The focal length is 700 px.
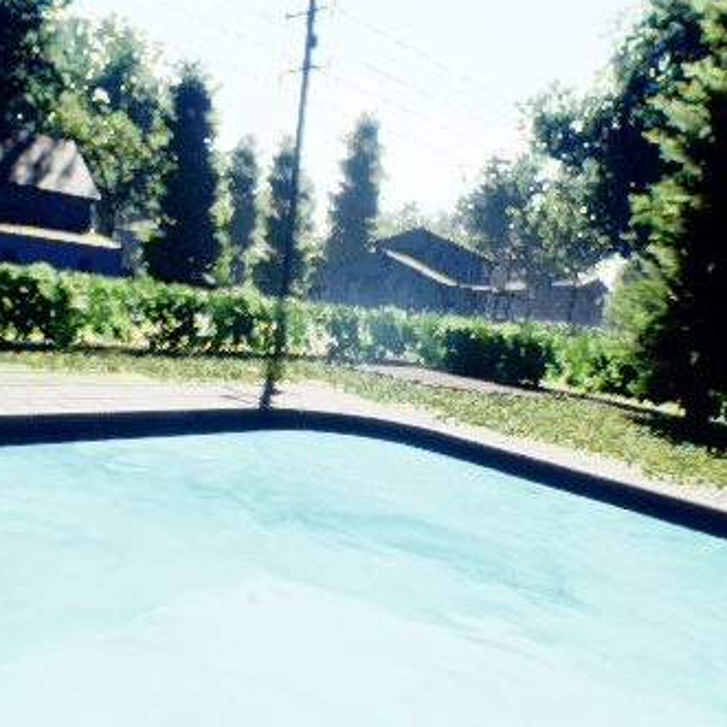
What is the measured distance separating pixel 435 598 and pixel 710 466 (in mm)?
5242

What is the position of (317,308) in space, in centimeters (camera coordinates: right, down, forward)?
(-154, -173, 2411)

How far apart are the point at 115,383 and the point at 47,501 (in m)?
3.74

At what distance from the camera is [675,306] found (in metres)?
18.4

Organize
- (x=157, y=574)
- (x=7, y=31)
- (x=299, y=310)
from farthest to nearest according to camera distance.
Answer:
(x=7, y=31)
(x=299, y=310)
(x=157, y=574)

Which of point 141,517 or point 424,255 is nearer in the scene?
point 141,517

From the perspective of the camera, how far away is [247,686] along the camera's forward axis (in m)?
8.54

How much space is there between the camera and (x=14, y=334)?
682 inches

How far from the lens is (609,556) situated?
9.86m

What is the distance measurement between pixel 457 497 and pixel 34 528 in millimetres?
6530

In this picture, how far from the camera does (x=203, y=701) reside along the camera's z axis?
8.11m

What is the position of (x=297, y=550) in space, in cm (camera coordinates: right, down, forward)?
(-123, 354, 1289)

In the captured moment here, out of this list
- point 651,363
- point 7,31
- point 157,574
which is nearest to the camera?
point 157,574

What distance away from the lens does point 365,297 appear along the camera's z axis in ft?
220

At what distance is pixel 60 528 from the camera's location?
393 inches

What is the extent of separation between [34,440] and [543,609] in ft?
25.7

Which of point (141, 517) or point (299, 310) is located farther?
point (299, 310)

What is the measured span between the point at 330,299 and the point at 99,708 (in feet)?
202

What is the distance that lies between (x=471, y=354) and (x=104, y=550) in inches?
640

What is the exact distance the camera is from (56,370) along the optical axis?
13.7 m

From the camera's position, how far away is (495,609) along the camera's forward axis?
11162mm

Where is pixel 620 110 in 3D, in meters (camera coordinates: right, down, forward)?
(12.26, -11.81, 34.49)
